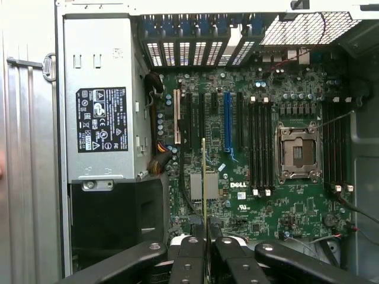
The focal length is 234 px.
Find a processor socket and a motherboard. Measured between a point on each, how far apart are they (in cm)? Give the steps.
Processor socket: pixel (297, 151), depth ~ 38.2 cm
Motherboard: pixel (237, 201), depth ~ 38.2 cm
Offset in the image plane ~ 12.9 cm
Depth offset = 38.2 - 38.2 = 0.0 cm
Distance = sqrt(offset in the image plane**2 + depth offset**2) = sqrt(12.9**2 + 0.0**2) = 12.9 cm
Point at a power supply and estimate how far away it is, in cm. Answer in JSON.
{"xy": [101, 101], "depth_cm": 23.2}
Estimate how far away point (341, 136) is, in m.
0.385
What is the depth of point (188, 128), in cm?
37.3
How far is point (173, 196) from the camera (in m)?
0.381
